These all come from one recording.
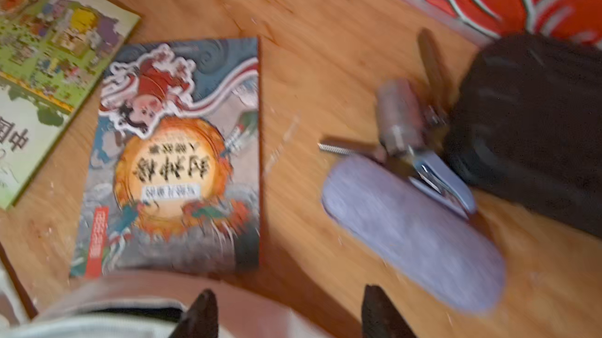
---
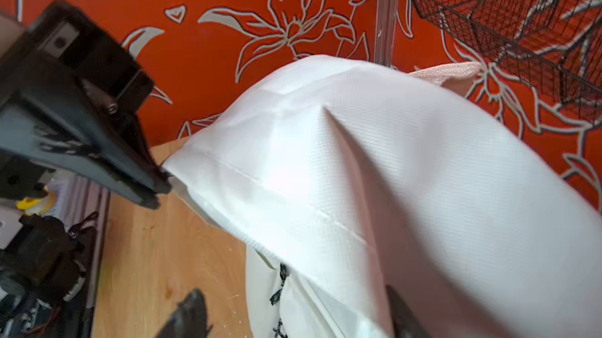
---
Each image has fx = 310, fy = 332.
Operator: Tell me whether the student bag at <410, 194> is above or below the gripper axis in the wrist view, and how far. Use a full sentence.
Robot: To line the gripper up with the student bag at <410, 194> in its own frame, it must move 1.7 cm up.
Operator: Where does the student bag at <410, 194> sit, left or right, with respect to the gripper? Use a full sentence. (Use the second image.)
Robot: The student bag at <410, 194> is positioned to the gripper's right.
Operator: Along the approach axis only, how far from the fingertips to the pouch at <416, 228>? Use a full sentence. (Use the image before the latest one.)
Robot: In the gripper's forward direction, the gap from the tips to the pouch at <416, 228> measures 13.0 cm.
